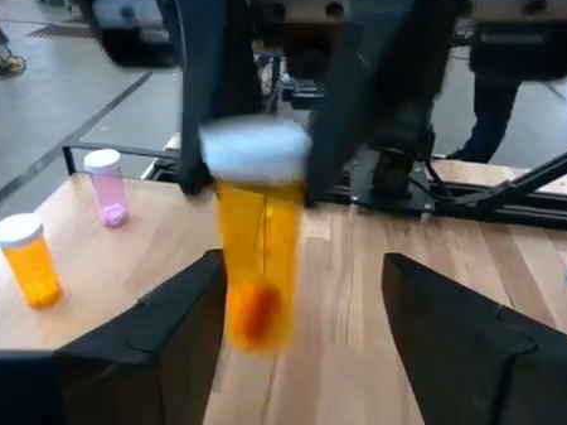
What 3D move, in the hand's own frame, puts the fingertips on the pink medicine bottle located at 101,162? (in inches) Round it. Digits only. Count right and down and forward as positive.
(-6, 1, 9)

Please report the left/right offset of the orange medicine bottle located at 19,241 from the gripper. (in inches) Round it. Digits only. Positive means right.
-6

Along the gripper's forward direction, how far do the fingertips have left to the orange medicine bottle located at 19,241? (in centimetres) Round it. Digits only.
12

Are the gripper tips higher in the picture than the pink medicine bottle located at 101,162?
no

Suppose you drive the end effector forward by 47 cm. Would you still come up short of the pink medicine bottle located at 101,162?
no

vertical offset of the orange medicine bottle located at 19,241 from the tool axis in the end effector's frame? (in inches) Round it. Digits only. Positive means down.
2

